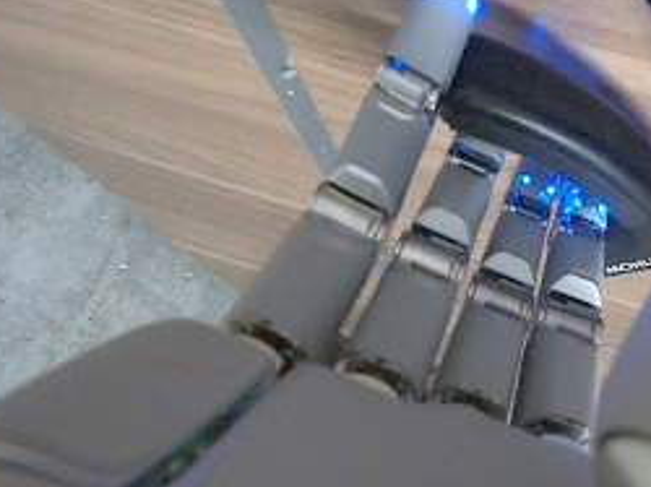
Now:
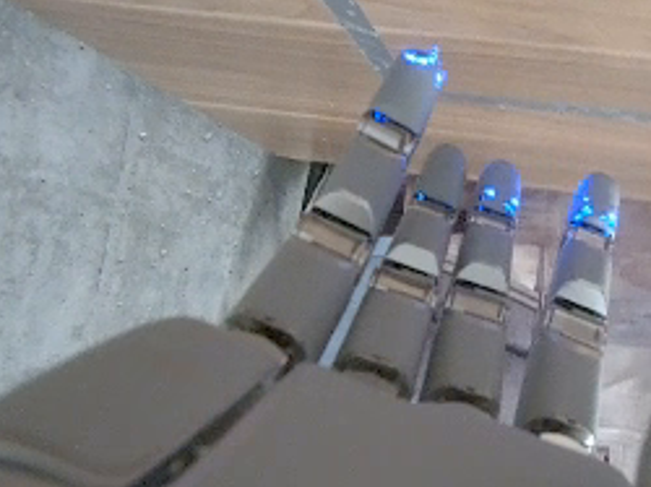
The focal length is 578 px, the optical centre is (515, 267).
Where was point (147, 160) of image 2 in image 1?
[119, 292]
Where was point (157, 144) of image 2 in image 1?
[134, 278]
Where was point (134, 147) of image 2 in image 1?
[109, 277]
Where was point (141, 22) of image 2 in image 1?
[154, 174]
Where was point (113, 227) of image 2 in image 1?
[59, 355]
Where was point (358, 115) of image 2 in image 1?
hidden
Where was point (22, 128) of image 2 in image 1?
out of view
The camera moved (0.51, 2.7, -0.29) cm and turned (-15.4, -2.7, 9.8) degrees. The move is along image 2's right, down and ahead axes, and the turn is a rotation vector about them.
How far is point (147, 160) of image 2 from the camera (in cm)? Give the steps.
Match in image 1: (119, 292)
Lens distortion: small, but non-square pixels can throw off triangulation
Depth ≈ 50.1 cm
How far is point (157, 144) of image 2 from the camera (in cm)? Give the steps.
Match in image 1: (134, 278)
Lens distortion: small, but non-square pixels can throw off triangulation
Depth ≈ 51.0 cm
